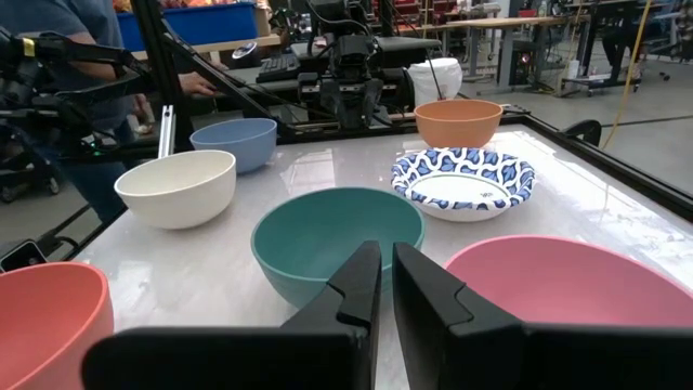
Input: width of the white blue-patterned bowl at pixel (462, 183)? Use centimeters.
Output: 17.6 cm.
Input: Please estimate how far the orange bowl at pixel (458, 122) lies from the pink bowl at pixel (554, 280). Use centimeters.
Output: 32.8 cm.
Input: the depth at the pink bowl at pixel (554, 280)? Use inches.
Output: 11.6 in.
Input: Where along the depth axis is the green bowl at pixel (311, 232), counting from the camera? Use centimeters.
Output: 38.2 cm.
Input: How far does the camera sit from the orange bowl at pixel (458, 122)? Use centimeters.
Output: 56.2 cm.
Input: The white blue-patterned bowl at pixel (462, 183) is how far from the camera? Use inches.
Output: 19.6 in.
